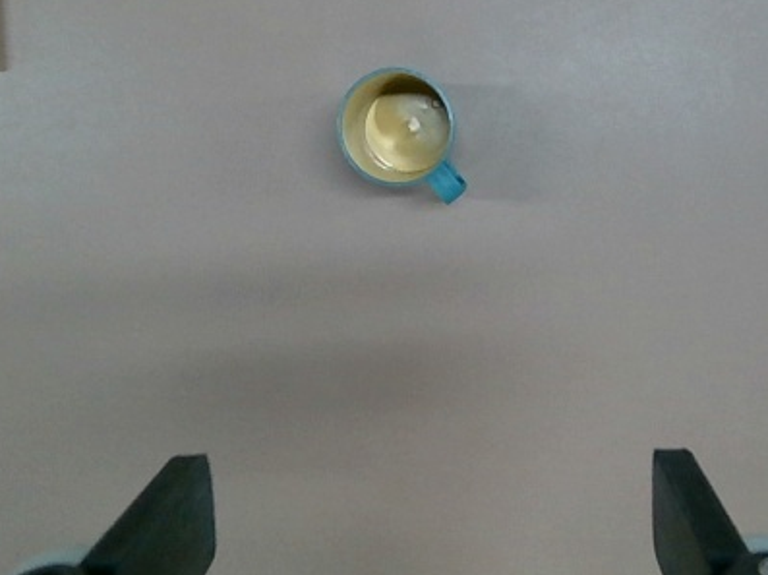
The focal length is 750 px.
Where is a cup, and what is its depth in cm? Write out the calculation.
Position in the image: (393, 121)
Edges: (338, 112), (451, 142)
Span in pixels = sqrt((451 - 338)^2 + (142 - 112)^2) = 117 px
Real span: about 9.5 cm
Distance = focal length * real span / span in pixels = 750 * 9.5 / 117 = 60.9 cm
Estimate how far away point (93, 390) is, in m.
0.646
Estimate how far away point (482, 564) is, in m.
0.647
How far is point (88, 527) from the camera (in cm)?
65.4
